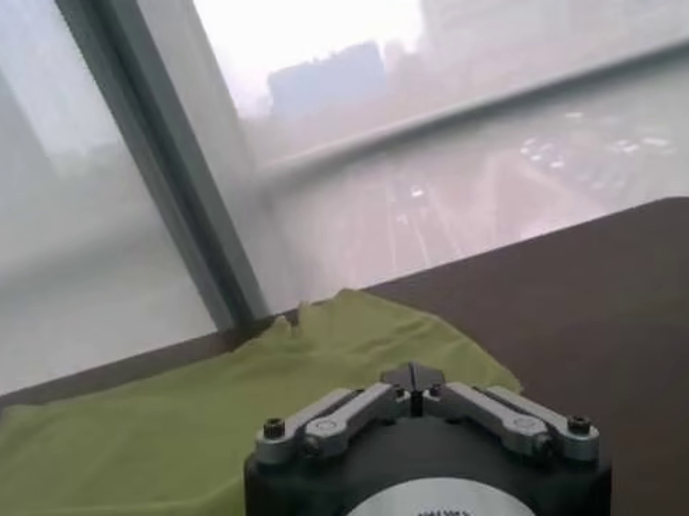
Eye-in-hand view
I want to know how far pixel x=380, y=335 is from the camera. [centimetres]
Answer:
48.0
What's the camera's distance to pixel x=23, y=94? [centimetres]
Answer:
73.9
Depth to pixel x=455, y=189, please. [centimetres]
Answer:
75.7
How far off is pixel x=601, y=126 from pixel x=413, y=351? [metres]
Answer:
0.532
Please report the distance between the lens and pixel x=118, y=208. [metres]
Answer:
0.793
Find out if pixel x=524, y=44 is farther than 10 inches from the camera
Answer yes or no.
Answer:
Yes.
